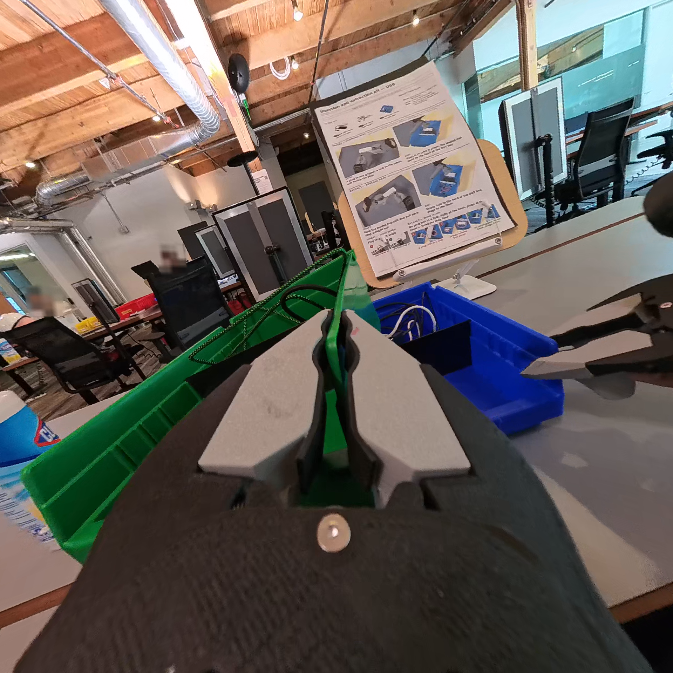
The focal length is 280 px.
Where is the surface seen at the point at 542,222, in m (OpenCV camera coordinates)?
(2.559, -1.418, 3.509)

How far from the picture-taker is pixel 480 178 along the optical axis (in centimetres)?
56.7

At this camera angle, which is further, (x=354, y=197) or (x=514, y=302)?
(x=354, y=197)

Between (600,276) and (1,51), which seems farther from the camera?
(1,51)

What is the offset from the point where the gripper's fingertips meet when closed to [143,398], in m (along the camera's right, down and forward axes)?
(-0.157, 0.066, 0.078)

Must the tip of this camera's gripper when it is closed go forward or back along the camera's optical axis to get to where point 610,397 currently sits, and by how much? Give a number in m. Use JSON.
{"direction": "forward", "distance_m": 0.095}

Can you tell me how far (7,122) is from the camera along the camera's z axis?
12.377 ft

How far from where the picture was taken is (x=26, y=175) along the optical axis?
186.07 inches

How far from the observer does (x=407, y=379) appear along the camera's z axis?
8.9 centimetres

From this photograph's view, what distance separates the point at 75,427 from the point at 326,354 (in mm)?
950

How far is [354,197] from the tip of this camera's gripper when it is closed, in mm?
523

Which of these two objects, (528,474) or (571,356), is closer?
(528,474)

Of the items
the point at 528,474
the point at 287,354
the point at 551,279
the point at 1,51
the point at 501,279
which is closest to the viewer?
the point at 528,474

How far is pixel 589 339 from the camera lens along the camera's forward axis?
10.35 inches

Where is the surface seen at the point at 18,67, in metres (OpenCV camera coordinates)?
(-3.242, -2.742, 2.878)

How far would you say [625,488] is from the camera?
0.761 feet

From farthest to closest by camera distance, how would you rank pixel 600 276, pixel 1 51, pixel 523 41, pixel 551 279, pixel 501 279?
pixel 523 41 > pixel 1 51 > pixel 501 279 > pixel 551 279 > pixel 600 276

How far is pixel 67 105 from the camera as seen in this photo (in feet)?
12.740

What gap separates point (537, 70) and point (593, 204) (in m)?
3.300

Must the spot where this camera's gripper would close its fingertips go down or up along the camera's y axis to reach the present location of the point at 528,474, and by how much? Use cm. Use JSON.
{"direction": "down", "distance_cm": 4.6}

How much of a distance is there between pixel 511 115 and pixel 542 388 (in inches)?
39.61

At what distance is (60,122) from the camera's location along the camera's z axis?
3986 mm

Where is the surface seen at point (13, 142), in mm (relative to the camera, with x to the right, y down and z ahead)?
(-4559, -2740, 3981)

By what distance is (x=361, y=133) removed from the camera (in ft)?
2.032

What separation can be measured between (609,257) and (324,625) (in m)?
0.811

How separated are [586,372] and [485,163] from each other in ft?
1.692

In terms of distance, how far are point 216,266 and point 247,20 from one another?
4.125 metres
